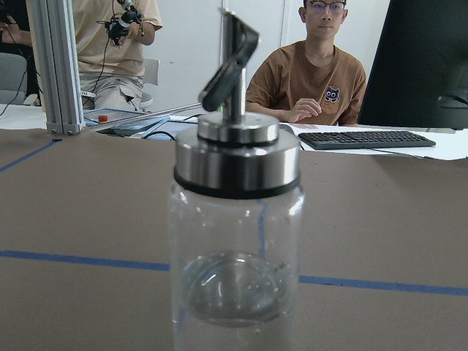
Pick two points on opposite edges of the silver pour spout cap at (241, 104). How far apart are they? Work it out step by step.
Real size ≈ 6.1 cm
Edge pixels: (234, 198), (247, 25)
Size in pixels = sqrt((247 - 234)^2 + (198 - 25)^2) = 173 px
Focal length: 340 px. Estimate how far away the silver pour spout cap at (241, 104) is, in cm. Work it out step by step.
Depth = focal length * real size / size in pixels = 340 * 6.1 / 173 = 12.0 cm
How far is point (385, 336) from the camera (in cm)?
25.7
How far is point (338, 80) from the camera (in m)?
1.48
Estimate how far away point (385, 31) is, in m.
0.68
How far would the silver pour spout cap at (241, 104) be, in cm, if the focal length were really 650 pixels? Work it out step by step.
Depth = focal length * real size / size in pixels = 650 * 6.1 / 173 = 22.9 cm
